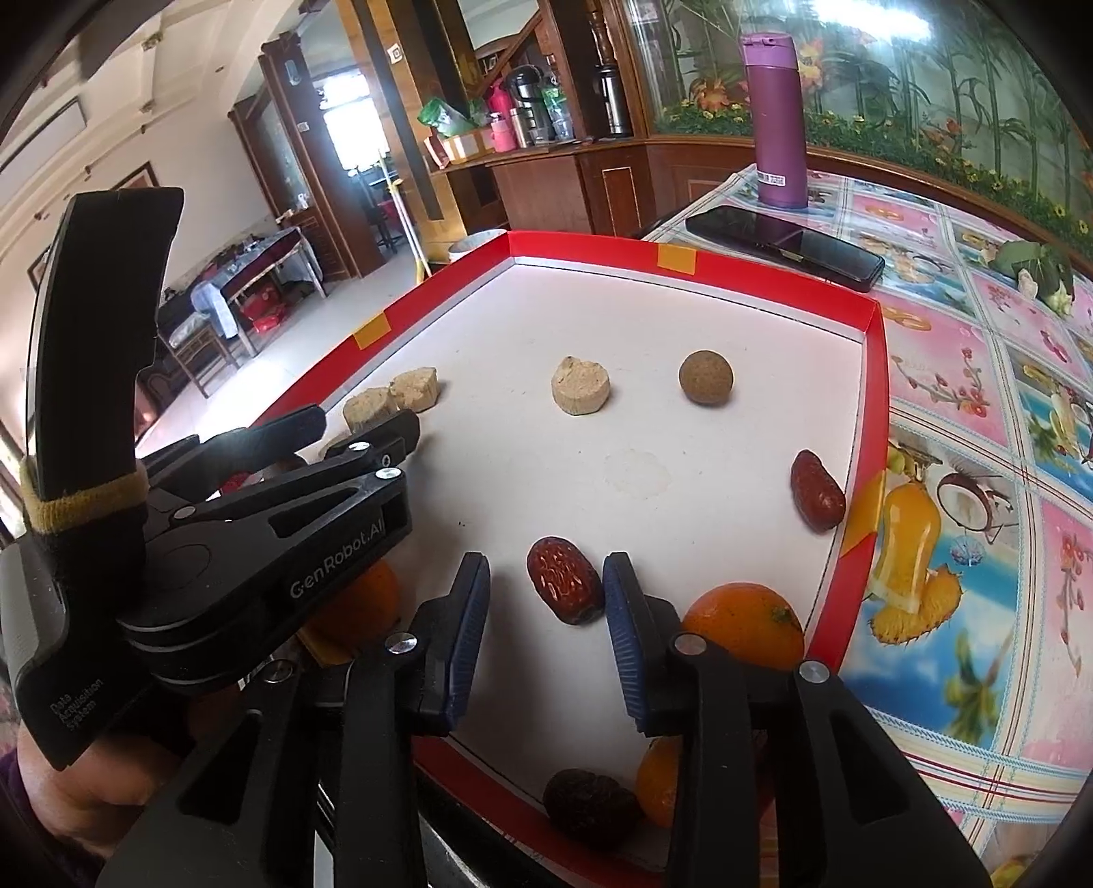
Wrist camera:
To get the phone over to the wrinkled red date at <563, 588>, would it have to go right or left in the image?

left

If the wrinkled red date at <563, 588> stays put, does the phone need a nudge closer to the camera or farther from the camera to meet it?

closer

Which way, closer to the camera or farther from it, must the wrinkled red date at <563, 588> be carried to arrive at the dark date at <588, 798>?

closer

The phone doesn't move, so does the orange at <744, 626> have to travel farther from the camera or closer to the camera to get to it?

farther

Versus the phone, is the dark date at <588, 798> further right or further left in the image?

left

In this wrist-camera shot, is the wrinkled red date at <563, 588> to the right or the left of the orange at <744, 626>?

left

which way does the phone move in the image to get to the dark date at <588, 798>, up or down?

down

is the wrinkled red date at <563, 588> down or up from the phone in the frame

down

